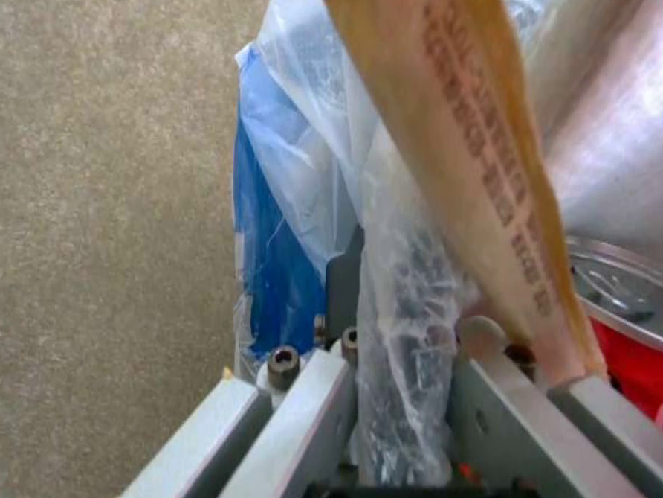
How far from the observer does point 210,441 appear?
2.92 inches

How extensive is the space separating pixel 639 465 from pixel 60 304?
0.413 m

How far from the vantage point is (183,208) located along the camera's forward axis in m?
0.399

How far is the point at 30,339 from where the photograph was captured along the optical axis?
1.071 feet

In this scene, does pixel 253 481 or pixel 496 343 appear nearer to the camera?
pixel 253 481

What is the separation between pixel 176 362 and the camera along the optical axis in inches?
14.65

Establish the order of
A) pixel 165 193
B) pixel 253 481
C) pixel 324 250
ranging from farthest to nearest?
1. pixel 165 193
2. pixel 324 250
3. pixel 253 481

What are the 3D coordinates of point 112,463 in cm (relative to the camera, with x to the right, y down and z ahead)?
(-20.2, 14.8, 33.6)

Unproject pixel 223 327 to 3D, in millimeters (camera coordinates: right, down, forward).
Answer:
(-118, 64, 399)

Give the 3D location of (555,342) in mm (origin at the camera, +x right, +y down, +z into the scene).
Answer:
(61, 19, 98)

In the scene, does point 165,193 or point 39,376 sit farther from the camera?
point 165,193

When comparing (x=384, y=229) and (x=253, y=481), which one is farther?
(x=384, y=229)

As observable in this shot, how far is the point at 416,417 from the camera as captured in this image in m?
0.091

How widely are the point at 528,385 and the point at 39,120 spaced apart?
17.66 inches

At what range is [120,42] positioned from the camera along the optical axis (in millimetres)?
410

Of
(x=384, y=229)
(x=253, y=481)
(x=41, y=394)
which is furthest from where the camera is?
(x=41, y=394)

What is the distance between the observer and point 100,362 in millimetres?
345

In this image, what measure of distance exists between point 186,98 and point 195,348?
0.215 metres

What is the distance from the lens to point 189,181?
0.407 meters

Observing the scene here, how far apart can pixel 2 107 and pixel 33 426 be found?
0.225 m

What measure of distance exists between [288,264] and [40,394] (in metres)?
0.290

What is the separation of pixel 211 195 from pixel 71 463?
0.230 m

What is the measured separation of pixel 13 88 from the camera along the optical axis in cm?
35.8
